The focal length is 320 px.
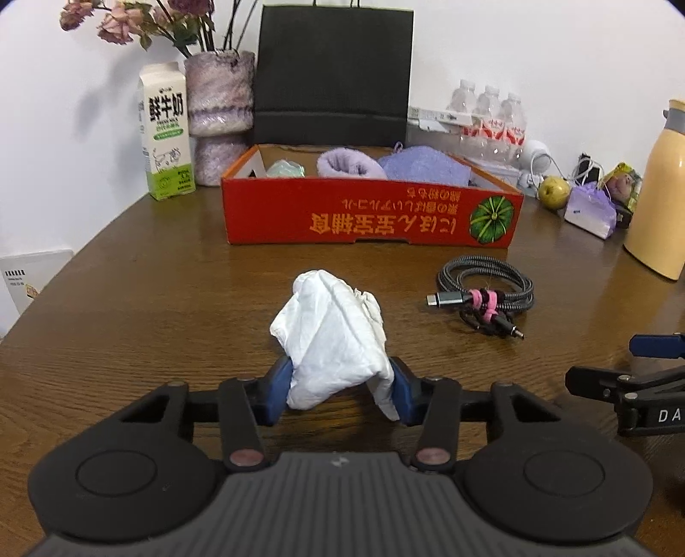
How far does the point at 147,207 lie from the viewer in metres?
0.43

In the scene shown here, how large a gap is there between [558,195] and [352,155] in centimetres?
44.7

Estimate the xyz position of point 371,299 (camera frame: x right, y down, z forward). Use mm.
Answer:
(16, 7, 169)

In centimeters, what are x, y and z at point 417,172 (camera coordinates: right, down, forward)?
(9.7, -14.3, 37.9)

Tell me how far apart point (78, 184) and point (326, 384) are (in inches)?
31.91

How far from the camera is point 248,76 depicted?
43.4cm

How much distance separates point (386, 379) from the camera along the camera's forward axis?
0.401 ft

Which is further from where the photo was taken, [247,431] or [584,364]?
[584,364]

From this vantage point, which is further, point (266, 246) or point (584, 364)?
point (266, 246)

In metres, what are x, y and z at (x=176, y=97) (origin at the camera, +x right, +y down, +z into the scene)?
(-0.259, -0.294, 0.390)

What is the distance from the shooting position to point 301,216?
30.5 centimetres

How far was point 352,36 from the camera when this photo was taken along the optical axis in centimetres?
39.9

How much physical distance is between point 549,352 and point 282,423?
193mm

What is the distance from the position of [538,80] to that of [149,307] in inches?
33.65

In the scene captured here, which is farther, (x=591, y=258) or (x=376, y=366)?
(x=591, y=258)

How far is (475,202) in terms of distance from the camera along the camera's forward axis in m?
0.31

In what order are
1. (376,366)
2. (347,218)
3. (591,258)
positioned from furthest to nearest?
(591,258), (347,218), (376,366)

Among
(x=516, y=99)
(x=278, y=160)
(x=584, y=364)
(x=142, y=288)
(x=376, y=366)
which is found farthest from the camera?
(x=516, y=99)

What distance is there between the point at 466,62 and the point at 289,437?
0.72 metres

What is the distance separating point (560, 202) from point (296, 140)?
0.51 metres

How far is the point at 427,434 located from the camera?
0.07m

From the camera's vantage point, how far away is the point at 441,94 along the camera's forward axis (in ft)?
1.83

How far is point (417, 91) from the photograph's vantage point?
21.81 inches
